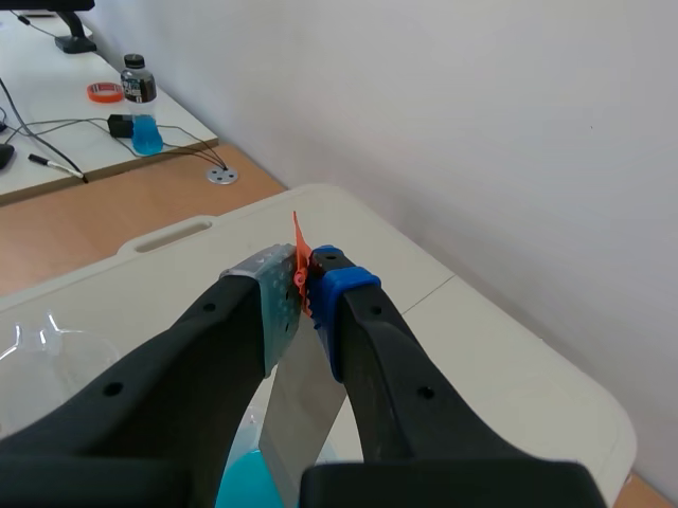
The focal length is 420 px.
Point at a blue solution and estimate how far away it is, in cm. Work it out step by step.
Location: (146, 140)
Edges: (147, 115), (147, 155)
Span in pixels = 155 - 115 = 40 px
True span ≈ 9.0 cm
Depth = focal length * true span / span in pixels = 420 * 9.0 / 40 = 94.5 cm
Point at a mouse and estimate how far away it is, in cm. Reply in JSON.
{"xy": [5, 148], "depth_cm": 88.5}
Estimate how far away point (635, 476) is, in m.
0.645
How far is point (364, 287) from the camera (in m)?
0.102
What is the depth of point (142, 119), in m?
0.955
